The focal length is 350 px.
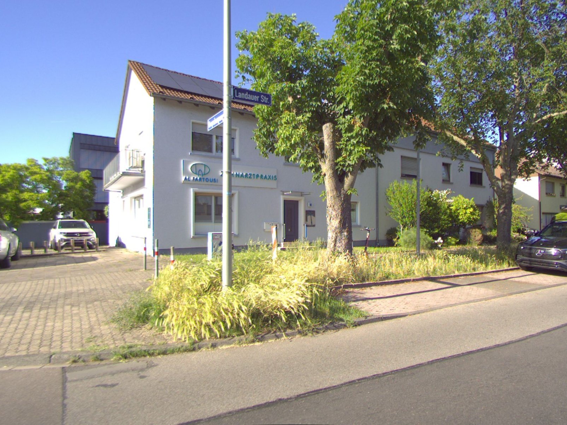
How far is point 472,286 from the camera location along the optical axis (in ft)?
26.9

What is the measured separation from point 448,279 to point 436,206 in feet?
41.8

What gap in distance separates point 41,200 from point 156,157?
14867mm

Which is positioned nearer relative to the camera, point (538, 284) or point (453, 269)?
point (538, 284)

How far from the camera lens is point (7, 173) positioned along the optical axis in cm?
2335

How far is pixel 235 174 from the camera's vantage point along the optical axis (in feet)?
51.0

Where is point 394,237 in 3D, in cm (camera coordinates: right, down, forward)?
(646, 142, 1999)

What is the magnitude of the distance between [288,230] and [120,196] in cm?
979

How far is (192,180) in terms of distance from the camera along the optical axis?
578 inches

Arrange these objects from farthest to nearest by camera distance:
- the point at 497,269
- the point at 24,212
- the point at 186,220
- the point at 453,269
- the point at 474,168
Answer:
the point at 474,168 > the point at 24,212 > the point at 186,220 > the point at 497,269 > the point at 453,269

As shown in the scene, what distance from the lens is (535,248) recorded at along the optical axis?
10.4 metres

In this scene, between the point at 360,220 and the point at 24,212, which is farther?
the point at 24,212

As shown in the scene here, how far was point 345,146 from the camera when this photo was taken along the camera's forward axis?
8.63m

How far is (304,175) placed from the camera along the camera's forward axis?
17.8m

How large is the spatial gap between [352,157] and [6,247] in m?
12.2

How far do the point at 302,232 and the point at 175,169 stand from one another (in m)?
6.78

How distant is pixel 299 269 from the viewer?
6.50 metres

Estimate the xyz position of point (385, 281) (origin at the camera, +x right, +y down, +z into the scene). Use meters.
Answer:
(2.52, 1.64, 8.52)

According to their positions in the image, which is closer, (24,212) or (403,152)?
(403,152)

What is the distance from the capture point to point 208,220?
15301 mm

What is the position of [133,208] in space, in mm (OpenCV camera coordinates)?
(-7491, -175, 17760)

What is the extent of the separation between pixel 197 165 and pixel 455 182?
19.4m

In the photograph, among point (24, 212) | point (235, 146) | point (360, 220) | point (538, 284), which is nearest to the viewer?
point (538, 284)
